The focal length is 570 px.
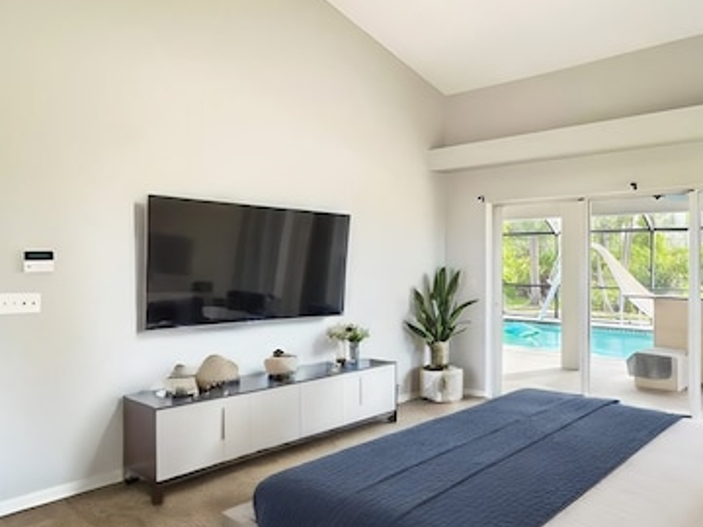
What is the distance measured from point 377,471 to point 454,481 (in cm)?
31

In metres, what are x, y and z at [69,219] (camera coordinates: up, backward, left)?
(0.28, -3.65, 1.77)

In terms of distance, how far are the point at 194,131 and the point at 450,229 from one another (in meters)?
3.15

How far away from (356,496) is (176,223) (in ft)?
8.34

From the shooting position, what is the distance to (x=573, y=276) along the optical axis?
5.71 m

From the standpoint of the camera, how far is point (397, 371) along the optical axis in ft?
18.3

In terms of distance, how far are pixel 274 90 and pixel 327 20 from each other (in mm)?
966

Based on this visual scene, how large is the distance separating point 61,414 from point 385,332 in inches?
119

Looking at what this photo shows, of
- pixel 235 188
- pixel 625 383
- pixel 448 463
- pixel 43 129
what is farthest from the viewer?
pixel 625 383

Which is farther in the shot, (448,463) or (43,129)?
(43,129)

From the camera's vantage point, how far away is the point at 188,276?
410 centimetres

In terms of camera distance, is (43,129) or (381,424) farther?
(381,424)

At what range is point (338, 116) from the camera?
5.24m

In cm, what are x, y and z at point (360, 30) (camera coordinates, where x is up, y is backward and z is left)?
(225, -543, -10)

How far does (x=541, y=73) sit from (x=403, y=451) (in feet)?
14.1

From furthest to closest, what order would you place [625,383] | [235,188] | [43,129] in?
[625,383], [235,188], [43,129]

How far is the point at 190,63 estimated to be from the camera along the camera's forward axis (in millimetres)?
4195

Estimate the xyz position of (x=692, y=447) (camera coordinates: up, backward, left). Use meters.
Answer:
(-0.88, -2.66, -1.64)

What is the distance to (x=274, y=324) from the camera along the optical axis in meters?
4.81

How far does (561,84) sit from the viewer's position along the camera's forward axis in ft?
17.5

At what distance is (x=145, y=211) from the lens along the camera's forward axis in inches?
156

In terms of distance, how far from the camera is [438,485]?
219 centimetres
